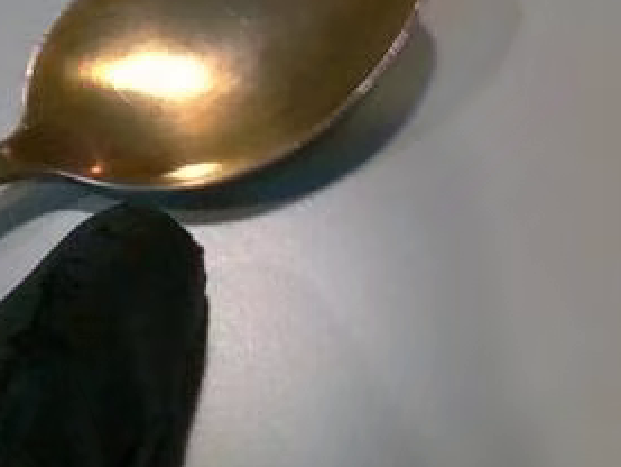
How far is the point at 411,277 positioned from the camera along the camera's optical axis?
115 millimetres

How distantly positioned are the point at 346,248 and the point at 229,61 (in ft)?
0.10

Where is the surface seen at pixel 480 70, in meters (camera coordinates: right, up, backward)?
(0.026, 0.024, -0.134)

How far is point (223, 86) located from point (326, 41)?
0.58 inches

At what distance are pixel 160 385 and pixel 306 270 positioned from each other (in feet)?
0.11

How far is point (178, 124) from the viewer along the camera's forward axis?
0.393 ft

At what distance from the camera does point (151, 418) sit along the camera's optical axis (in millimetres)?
86

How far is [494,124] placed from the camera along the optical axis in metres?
0.13

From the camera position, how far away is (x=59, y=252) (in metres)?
0.09

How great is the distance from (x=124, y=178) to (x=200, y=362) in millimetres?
26

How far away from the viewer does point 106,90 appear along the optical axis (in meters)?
0.12

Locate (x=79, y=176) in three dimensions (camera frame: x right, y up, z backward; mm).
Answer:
(-28, 7, -119)

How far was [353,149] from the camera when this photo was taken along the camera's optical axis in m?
0.13

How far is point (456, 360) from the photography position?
108 mm

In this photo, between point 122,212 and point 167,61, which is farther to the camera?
point 167,61

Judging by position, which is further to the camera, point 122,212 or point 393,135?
point 393,135

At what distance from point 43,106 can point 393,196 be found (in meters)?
0.05

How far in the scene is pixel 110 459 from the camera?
79 millimetres

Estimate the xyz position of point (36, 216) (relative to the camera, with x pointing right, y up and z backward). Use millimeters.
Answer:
(-34, 2, -121)

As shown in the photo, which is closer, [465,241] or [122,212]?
[122,212]
